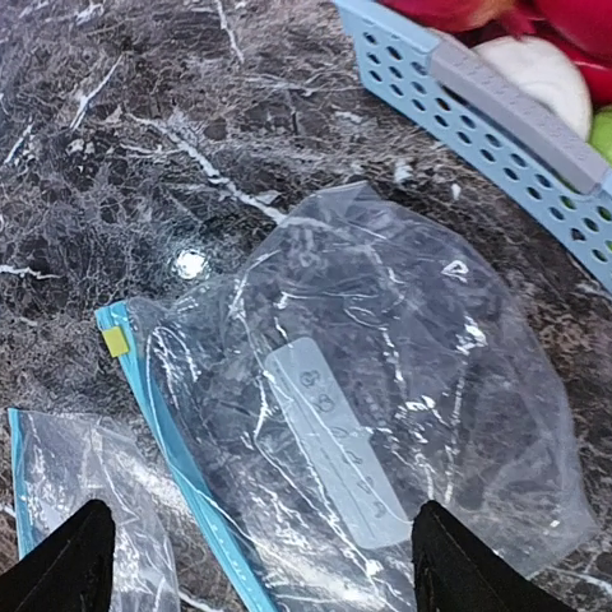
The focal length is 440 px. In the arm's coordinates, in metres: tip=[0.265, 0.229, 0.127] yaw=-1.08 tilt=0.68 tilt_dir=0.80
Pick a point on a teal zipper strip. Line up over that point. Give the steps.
Teal zipper strip: at (204, 506)
Going straight down, the gripper lands at: (322, 457)
Offset right in the image ≈ -0.057 m
Offset up in the image ≈ -0.025 m
Image right, in the arm's axes = (cos(yaw), sin(yaw)) = (cos(-1.08), sin(-1.08)) = (0.471, -0.882)
Image up, in the arm's axes = (-sin(yaw), cos(yaw)) = (0.882, 0.471)
Move = offset right × image right + offset up × image up = -0.057 × (0.471, -0.882) + (-0.025) × (0.882, 0.471) = (-0.049, 0.038) m
New position = tip + move = (0.265, 0.229) + (-0.049, 0.038) = (0.216, 0.267) m
Distance to move = √((-0.049)² + 0.038²) = 0.062 m
Lined up already (within 0.02 m)? 0.062 ≥ 0.02, so no
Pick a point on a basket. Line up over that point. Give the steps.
Basket: at (417, 69)
Going straight down, the gripper lands at: (322, 457)
Offset right in the image ≈ 0.058 m
Offset up in the image ≈ 0.173 m
Image right, in the arm's axes = (cos(yaw), sin(yaw)) = (cos(-1.08), sin(-1.08)) = (0.471, -0.882)
Image up, in the arm's axes = (-sin(yaw), cos(yaw)) = (0.882, 0.471)
Move = offset right × image right + offset up × image up = 0.058 × (0.471, -0.882) + 0.173 × (0.882, 0.471) = (0.180, 0.030) m
New position = tip + move = (0.265, 0.229) + (0.180, 0.030) = (0.445, 0.259) m
Distance to move = √(0.180² + 0.030²) = 0.182 m
Lined up already (within 0.02 m)? 0.182 ≥ 0.02, so no
